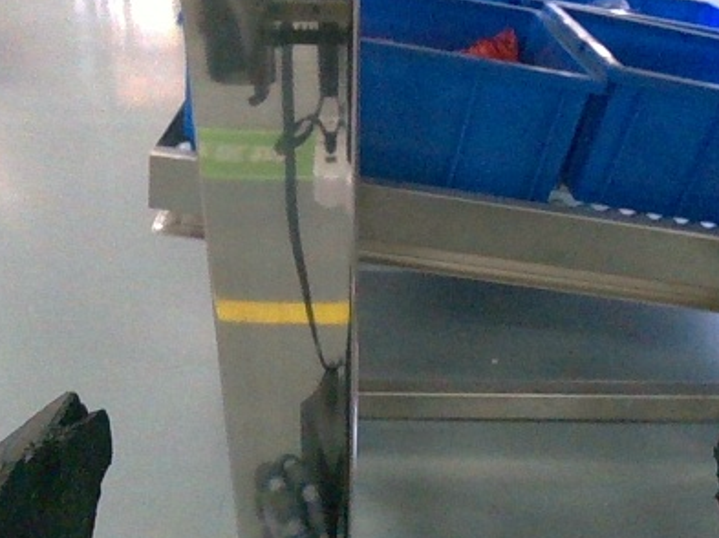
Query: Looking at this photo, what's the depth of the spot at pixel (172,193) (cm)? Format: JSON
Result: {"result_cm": 84.4}
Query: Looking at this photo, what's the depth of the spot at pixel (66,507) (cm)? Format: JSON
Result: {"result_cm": 8.8}
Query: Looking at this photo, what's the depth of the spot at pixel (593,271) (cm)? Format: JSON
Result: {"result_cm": 90.6}
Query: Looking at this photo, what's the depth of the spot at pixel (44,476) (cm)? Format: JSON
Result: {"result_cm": 8.3}
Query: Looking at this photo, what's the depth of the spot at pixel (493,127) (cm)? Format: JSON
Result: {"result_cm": 85.4}
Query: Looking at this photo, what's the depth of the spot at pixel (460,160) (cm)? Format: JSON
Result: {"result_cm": 87.7}
